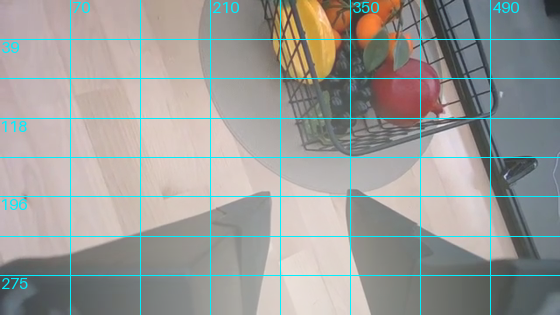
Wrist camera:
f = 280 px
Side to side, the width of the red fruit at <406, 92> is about 7.8 cm.
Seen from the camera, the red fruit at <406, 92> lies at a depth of 32.8 cm.
